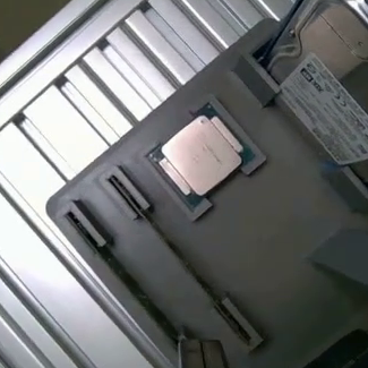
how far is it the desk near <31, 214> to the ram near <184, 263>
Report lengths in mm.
113 millimetres
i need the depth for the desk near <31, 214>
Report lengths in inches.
12.2 inches
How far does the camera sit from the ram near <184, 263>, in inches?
11.7 inches
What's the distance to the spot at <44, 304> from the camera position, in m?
0.306 metres
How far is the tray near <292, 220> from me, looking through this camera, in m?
0.304 metres
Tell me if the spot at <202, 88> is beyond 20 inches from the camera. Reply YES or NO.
NO
